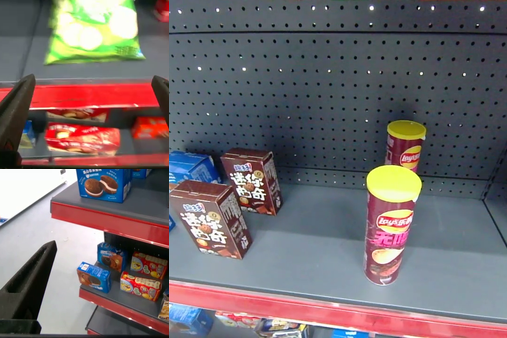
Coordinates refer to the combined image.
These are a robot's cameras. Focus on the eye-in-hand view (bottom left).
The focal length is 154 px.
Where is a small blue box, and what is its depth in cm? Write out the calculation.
Location: (93, 276)
Endpoints: (77, 270), (109, 283)
Apparent size = √((109 − 77)² + (283 − 270)²) = 35 px
Real size ≈ 13.8 cm
Depth = focal length × real size / apparent size = 154 × 13.8 / 35 = 60.7 cm
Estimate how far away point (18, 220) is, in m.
1.964
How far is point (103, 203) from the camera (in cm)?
34.1
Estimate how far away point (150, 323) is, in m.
0.566
